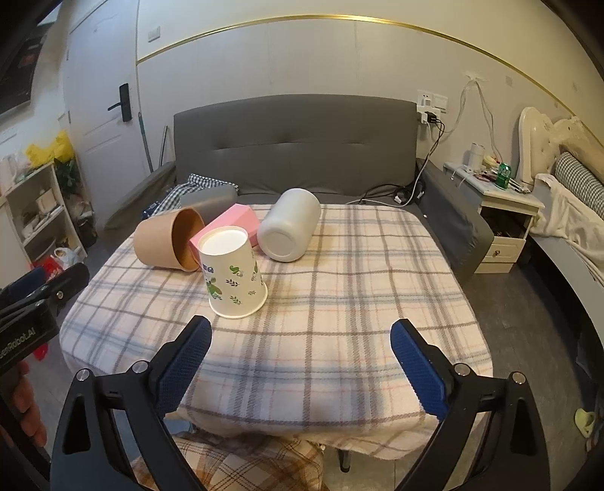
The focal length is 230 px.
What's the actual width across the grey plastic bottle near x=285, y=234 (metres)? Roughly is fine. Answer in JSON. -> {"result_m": 0.06}
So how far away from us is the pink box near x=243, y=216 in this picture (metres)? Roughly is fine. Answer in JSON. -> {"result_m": 0.31}
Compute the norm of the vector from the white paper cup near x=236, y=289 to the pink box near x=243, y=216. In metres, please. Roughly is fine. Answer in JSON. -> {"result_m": 0.12}
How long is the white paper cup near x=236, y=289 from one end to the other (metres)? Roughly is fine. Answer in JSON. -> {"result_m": 0.10}
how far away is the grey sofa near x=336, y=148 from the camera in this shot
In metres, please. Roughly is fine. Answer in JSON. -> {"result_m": 0.91}
